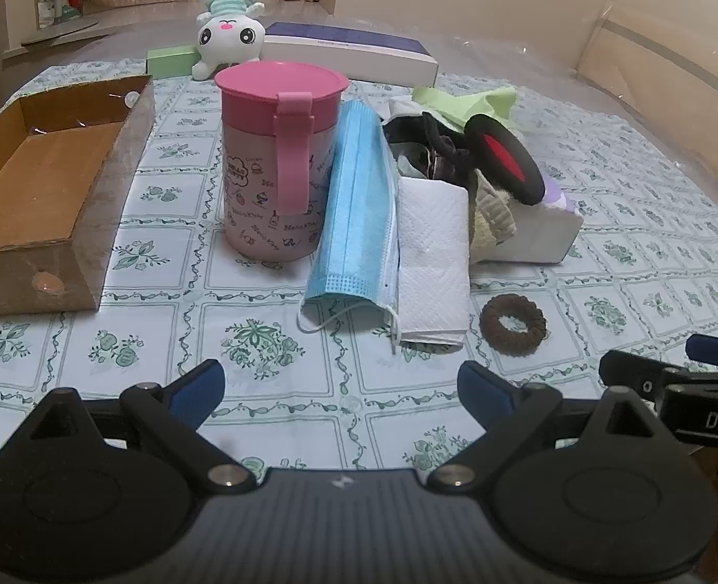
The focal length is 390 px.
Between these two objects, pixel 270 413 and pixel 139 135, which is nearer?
pixel 270 413

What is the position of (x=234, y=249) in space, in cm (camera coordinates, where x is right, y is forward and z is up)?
(-10.1, 30.1, 3.4)

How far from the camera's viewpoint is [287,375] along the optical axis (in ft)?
0.754

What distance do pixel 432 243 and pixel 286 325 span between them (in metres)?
0.114

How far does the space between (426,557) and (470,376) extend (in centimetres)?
8.5

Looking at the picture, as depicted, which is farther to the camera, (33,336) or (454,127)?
(454,127)

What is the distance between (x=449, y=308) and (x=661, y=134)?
4.712 ft

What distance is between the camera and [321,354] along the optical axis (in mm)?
244

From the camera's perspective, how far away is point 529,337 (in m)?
0.266

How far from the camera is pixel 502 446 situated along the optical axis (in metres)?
0.068

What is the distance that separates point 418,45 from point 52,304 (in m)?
0.838

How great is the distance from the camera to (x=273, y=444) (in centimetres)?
19.8

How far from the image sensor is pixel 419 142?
314 millimetres

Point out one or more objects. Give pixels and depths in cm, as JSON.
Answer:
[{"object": "pink cup", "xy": [278, 170], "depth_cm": 22.6}, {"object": "folded paper towel", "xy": [433, 259], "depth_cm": 25.9}, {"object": "cardboard box", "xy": [31, 202], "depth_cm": 28.5}, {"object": "counter", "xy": [259, 352], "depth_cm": 23.7}, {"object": "blue face mask", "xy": [358, 212], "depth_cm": 25.5}]

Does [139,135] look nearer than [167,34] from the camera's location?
Yes

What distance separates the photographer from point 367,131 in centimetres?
28.7

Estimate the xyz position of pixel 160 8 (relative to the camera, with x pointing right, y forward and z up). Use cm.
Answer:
(-98.2, 134.1, 140.5)

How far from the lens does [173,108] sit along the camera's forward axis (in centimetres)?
46.7
